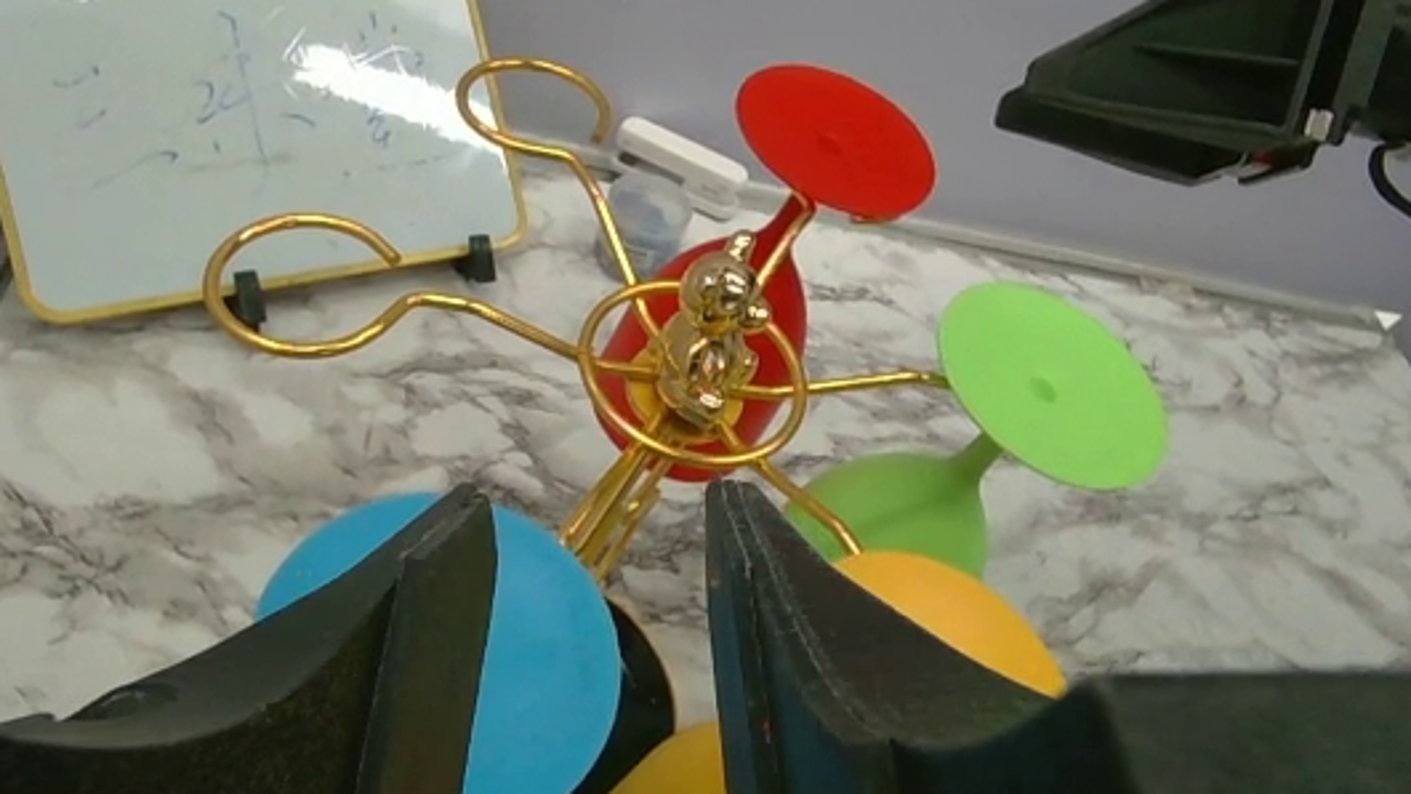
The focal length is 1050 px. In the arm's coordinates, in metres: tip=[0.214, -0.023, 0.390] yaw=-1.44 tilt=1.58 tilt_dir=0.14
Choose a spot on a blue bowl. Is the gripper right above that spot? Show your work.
Blue bowl: at (552, 659)
Where the gripper would land: (507, 712)
Offset right in the image ≈ 0.008 m
Offset up in the image ≈ 0.012 m
Image right, in the arm's axes = (cos(yaw), sin(yaw)) = (cos(-1.44), sin(-1.44)) = (0.130, -0.991)
Image up, in the arm's axes = (-sin(yaw), cos(yaw)) = (0.991, 0.130)
Move = offset right × image right + offset up × image up = 0.008 × (0.130, -0.991) + 0.012 × (0.991, 0.130) = (0.013, -0.006) m
New position = tip + move = (0.214, -0.023) + (0.013, -0.006) = (0.227, -0.029) m
Length of the move = √(0.013² + (-0.006)²) = 0.014 m
Lined up (within 0.02 m)? 0.014 < 0.02, so yes
